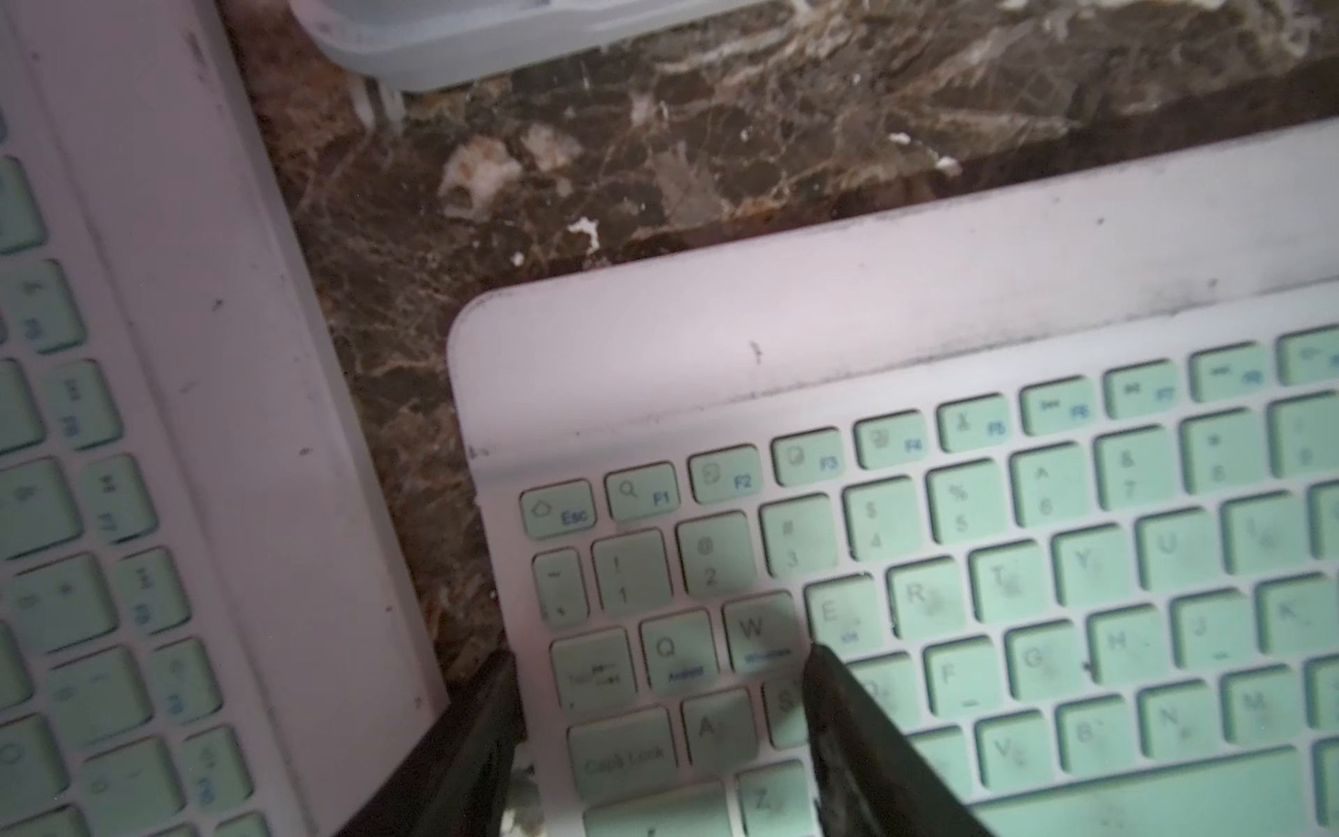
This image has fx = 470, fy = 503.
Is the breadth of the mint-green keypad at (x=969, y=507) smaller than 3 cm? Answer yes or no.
yes

